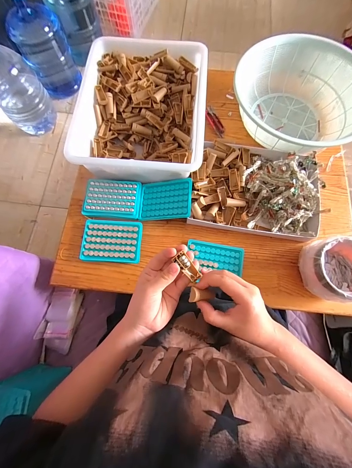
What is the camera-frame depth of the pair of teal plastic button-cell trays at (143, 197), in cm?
50.5
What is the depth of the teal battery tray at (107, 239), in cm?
48.7
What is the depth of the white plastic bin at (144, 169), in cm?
53.2
